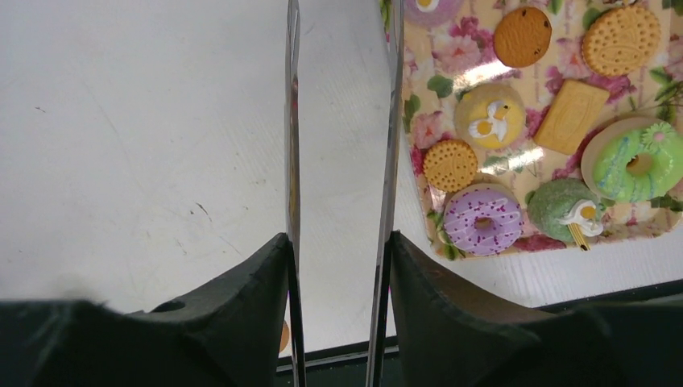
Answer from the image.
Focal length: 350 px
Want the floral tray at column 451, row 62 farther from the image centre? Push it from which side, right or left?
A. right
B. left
B. left
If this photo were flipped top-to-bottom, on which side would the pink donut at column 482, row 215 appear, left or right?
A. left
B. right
B. right
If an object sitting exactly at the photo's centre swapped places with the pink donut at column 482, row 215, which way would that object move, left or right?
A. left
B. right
B. right
